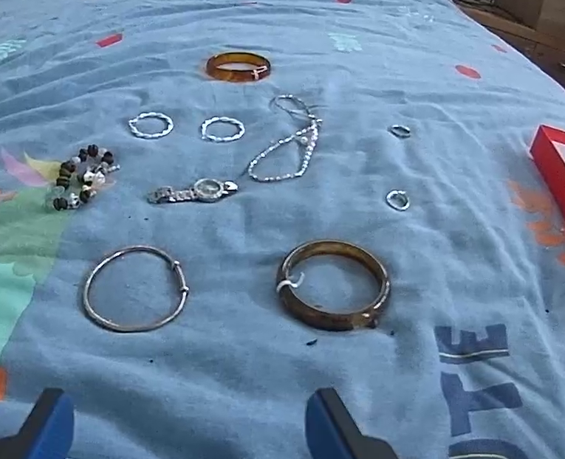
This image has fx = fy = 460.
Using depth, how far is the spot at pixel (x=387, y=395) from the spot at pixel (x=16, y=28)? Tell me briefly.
roughly 32.4 inches

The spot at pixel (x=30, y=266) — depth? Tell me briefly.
I'd say 11.0 inches.

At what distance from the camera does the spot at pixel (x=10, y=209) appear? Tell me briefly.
Estimated at 12.5 inches.

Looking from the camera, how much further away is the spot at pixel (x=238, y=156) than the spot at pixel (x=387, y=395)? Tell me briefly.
by 5.8 inches

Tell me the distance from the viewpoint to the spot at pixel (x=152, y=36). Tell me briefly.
Roughly 23.5 inches from the viewpoint.

